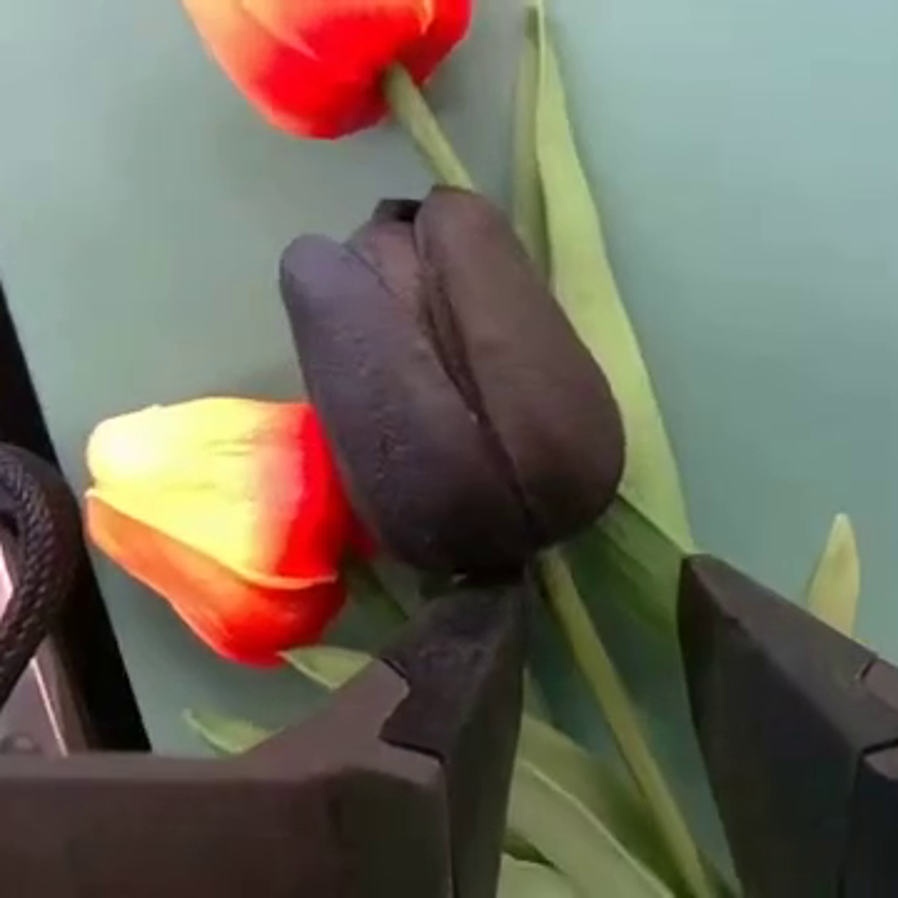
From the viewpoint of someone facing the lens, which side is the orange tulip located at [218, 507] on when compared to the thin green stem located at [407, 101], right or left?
right

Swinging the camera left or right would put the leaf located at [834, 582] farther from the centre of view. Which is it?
left

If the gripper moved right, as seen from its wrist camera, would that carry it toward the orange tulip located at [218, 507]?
no

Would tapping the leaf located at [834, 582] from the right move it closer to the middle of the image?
yes

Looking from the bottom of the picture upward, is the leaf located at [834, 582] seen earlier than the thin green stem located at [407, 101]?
yes

